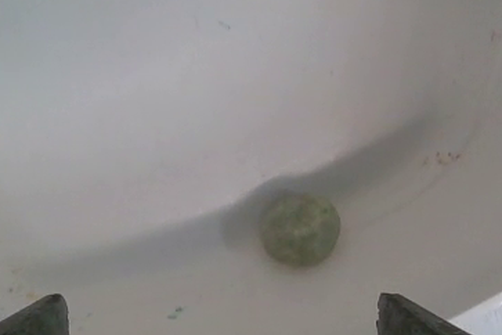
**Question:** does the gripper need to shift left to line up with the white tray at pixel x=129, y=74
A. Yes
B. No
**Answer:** A. Yes

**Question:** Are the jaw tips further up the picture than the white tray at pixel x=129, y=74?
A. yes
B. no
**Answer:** B. no

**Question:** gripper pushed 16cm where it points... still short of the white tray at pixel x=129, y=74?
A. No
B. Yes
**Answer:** A. No

